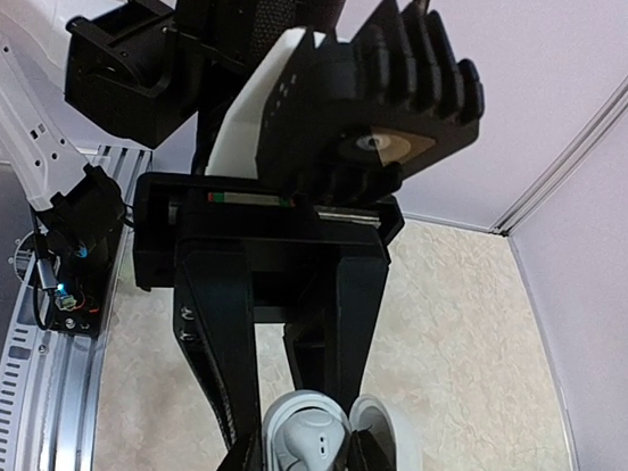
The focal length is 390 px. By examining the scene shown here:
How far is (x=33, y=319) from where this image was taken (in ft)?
1.216

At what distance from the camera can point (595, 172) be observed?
0.580 metres

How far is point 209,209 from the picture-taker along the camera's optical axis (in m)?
0.121

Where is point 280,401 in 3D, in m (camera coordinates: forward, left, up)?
(0.101, 0.009, -0.046)

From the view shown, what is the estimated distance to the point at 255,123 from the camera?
0.352ft

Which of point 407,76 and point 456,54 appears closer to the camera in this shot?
point 407,76

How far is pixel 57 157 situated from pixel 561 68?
26.87 inches

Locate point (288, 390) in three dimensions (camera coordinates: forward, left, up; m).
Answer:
(0.432, 0.029, -0.182)

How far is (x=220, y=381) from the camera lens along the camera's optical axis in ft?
0.346

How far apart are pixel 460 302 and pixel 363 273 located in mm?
534

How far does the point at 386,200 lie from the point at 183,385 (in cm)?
35.0

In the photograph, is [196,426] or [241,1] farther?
[196,426]

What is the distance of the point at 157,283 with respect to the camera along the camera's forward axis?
150mm

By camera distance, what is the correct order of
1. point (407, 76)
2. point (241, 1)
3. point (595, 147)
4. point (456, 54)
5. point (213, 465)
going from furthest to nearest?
1. point (595, 147)
2. point (456, 54)
3. point (213, 465)
4. point (241, 1)
5. point (407, 76)

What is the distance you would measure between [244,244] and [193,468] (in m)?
0.345

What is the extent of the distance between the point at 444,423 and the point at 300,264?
0.449m

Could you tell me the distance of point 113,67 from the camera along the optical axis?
17.0 centimetres

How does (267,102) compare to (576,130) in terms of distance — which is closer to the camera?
(267,102)

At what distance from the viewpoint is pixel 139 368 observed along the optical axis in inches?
15.30

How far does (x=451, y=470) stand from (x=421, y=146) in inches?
19.87

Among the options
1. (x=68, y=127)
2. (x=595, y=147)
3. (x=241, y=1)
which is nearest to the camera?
(x=241, y=1)

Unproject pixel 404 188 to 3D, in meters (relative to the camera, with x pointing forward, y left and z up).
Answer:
(0.695, -0.165, 0.087)

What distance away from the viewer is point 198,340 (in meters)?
0.139
